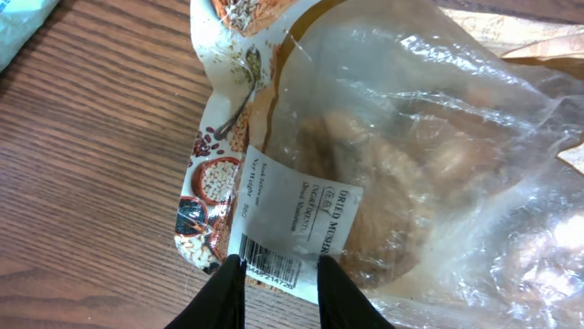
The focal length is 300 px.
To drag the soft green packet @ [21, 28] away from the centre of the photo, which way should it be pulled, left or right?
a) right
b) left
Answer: b)
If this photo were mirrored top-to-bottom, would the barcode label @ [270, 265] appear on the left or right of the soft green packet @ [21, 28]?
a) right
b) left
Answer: a)
